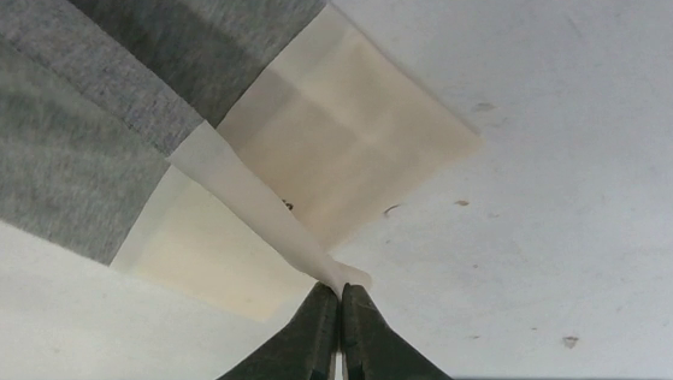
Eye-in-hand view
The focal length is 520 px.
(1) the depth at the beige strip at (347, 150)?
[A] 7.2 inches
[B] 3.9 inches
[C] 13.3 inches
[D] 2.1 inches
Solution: [A]
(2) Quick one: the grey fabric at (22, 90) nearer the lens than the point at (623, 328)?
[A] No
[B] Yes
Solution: [B]
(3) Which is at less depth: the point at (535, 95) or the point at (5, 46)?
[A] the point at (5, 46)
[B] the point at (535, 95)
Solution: [A]
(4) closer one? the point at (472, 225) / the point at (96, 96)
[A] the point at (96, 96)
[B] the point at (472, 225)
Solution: [A]
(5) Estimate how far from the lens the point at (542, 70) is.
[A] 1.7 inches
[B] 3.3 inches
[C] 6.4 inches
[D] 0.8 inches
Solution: [C]
